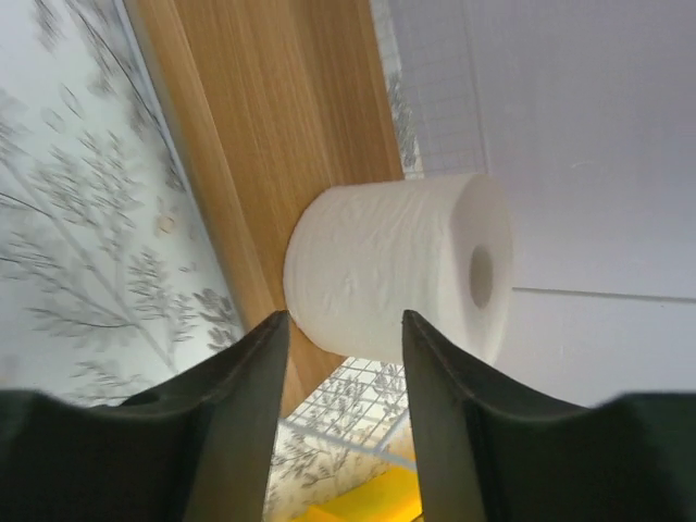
Is the target, the white roll, left or right of where the fingers are? Answer in JSON.
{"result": "right"}
Would the hand remain short of the white roll following a 0.03 m forward move along its axis? Answer in JSON.
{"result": true}
